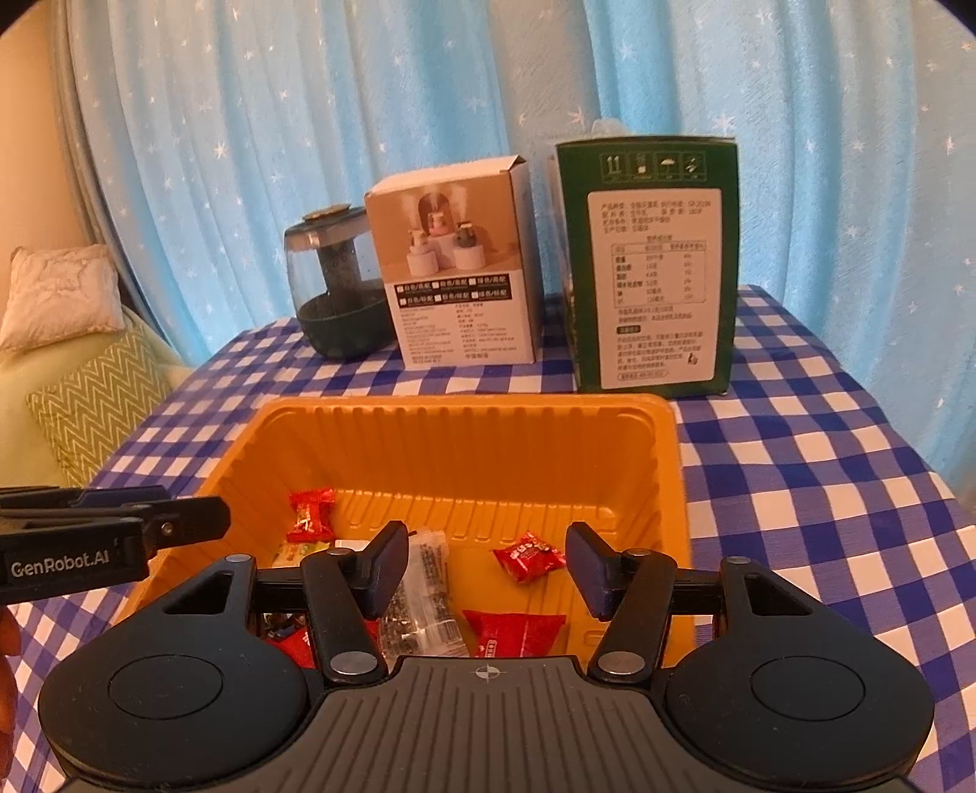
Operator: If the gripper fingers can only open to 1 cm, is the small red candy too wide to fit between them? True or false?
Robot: true
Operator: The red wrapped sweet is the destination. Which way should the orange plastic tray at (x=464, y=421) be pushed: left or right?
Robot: left
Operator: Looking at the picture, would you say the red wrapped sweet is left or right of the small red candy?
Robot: left
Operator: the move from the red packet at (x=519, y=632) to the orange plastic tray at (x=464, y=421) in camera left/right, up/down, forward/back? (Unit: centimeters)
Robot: left 2.8, up 9.5 and forward 7.4
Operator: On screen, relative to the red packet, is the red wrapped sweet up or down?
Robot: up
